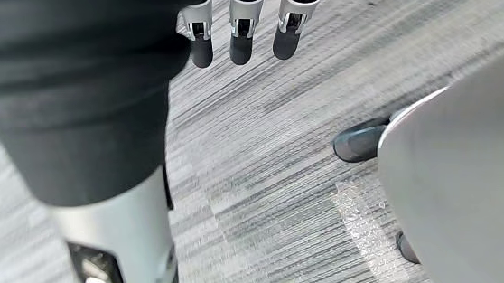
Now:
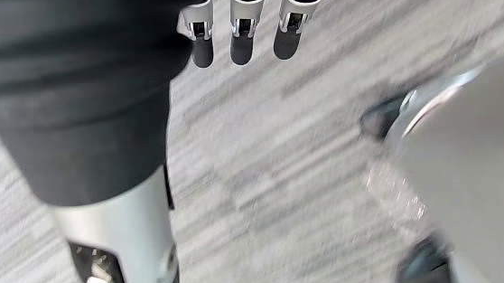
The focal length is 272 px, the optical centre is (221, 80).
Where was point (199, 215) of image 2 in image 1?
[178, 218]
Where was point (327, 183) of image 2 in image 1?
[300, 200]
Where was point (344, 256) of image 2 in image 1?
[311, 272]
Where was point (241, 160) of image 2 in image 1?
[221, 169]
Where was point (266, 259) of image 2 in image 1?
[236, 267]
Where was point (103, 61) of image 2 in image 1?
on the gripper
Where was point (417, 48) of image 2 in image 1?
[396, 76]
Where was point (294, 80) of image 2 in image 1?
[277, 97]
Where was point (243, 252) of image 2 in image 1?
[216, 258]
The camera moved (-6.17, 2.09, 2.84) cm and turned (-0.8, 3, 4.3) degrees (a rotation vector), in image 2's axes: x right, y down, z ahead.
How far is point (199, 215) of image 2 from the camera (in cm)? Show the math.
In image 1: (178, 218)
Lens distortion: small
Corrected for the turn = (178, 218) rotated by (0.8, -3, -4.3) degrees = (174, 218)
Disparity in x = 174 - 199 = -25 px
Pixels from centre = 174 - 221 = -47 px
Depth = (focal length * move right - pixels from centre * move ahead) / disparity = (272 * (-6.17) - (-47) * 2.84) / (-25) = (-1678.24 - (-133.48)) / (-25) = -1544.76 / (-25) = 61.8 cm
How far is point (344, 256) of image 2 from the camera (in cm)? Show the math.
In image 1: (311, 272)
Lens distortion: small
Corrected for the turn = (311, 272) rotated by (0.8, -3, -4.3) degrees = (308, 257)
Disparity in x = 308 - 344 = -36 px
Pixels from centre = 308 - 221 = 87 px
Depth = (focal length * move right - pixels from centre * move ahead) / disparity = (272 * (-6.17) - 87 * 2.84) / (-36) = (-1678.24 - 247.08) / (-36) = -1925.32 / (-36) = 53.5 cm
